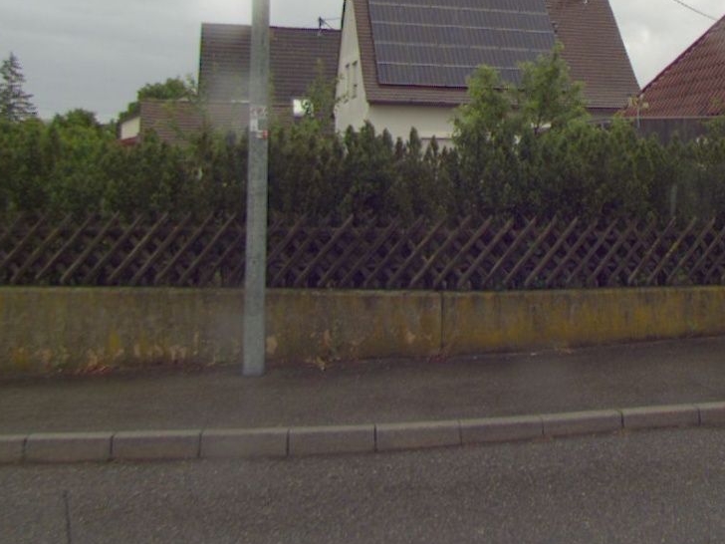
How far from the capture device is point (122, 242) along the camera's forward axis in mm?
8211

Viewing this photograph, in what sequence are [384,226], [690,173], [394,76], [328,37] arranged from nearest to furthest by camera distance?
[384,226] < [690,173] < [394,76] < [328,37]

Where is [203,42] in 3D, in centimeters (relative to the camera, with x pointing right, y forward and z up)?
(-831, 5215, 1163)

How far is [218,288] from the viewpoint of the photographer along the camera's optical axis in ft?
26.1

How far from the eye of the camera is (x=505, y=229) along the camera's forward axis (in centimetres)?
792

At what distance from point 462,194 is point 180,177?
92.5 inches

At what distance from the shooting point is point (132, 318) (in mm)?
8027

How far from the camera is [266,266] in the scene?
8200 mm

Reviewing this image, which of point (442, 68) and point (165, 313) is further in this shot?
point (442, 68)

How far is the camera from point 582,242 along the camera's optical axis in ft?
27.3

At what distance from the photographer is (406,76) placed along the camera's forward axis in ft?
98.8

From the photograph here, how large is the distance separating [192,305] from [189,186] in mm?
936

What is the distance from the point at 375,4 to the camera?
3179 centimetres

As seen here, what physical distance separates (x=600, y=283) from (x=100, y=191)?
4196 mm

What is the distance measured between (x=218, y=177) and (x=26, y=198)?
1556 mm

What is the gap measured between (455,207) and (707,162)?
2351 mm

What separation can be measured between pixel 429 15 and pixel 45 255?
83.9 feet

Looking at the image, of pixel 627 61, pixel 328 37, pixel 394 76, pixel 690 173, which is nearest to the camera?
pixel 690 173

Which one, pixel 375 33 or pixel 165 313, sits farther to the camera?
pixel 375 33

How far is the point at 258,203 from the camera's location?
7387mm

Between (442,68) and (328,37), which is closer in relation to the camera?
(442,68)

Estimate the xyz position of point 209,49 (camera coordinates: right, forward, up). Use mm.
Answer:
(-7958, 51899, 11232)

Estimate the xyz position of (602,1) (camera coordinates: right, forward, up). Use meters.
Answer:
(8.50, 33.76, 9.18)
